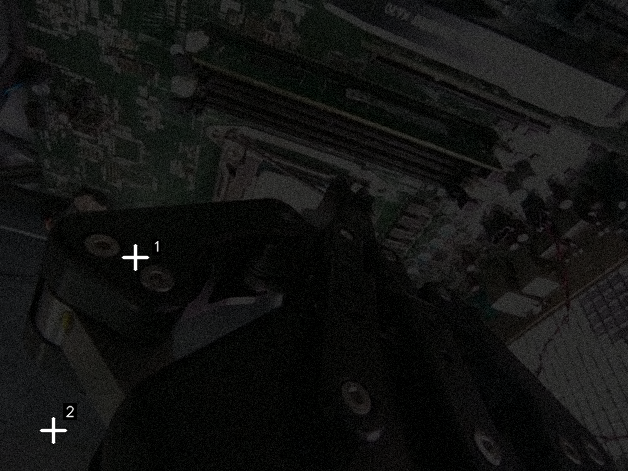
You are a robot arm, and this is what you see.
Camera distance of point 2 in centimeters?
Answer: 19.6 cm
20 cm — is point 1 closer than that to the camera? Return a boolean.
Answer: true
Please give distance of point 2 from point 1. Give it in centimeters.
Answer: 18.4 cm
